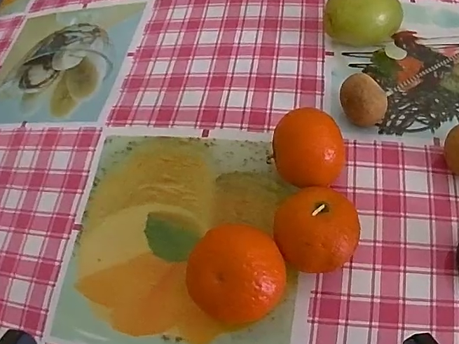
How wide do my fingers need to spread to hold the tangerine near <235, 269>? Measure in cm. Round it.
4
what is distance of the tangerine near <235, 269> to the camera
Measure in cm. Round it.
16
